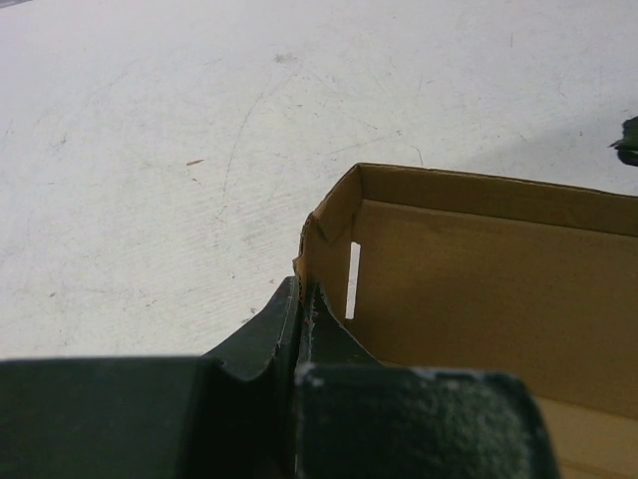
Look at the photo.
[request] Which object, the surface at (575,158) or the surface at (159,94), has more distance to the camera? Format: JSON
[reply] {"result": "surface at (159,94)"}
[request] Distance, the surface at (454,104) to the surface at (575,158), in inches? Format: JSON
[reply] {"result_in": 3.4}
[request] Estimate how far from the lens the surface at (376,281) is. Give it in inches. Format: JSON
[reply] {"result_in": 6.6}
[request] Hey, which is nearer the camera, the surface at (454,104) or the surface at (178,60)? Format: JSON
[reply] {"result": "surface at (454,104)"}
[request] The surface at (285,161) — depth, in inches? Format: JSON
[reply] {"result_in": 10.6}
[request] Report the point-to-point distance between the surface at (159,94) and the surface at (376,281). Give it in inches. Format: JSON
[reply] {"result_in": 10.6}
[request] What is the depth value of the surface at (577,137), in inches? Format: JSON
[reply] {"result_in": 9.8}
